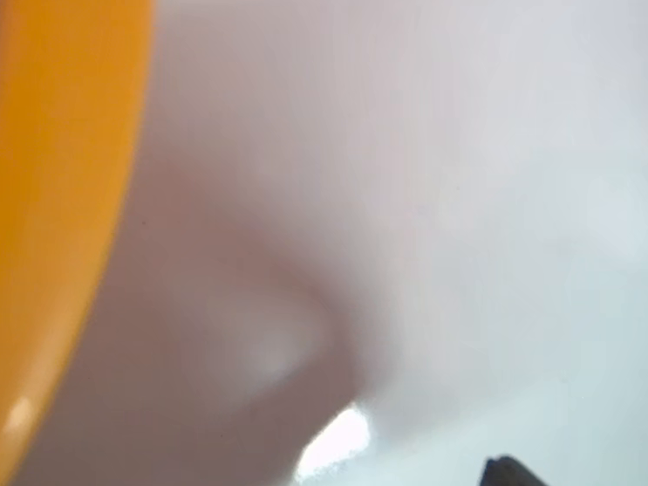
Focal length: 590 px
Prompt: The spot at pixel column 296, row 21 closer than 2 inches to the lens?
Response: No

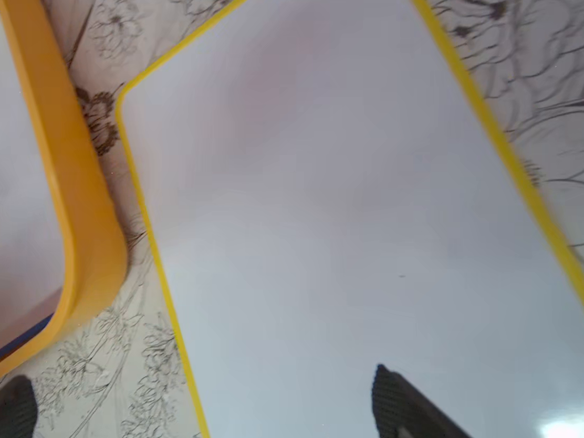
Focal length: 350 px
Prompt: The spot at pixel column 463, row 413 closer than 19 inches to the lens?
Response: Yes

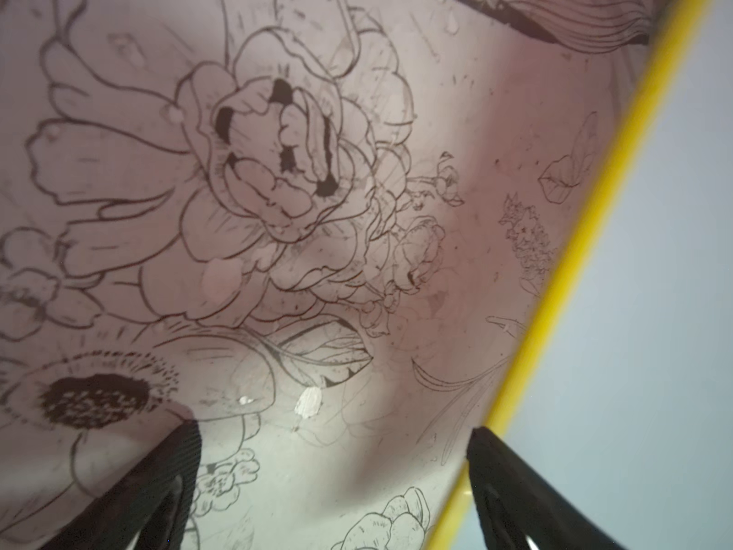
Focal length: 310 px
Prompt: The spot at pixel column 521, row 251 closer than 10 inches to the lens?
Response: Yes

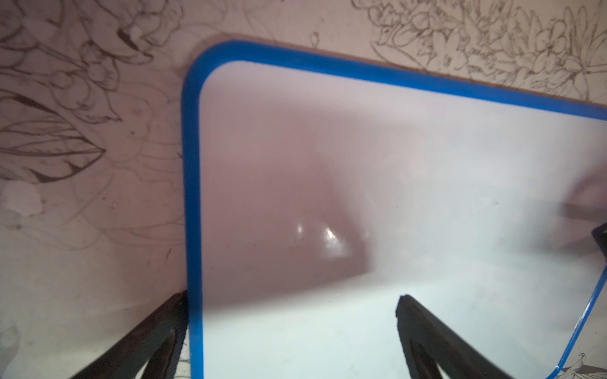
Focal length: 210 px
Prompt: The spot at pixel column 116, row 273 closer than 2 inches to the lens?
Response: No

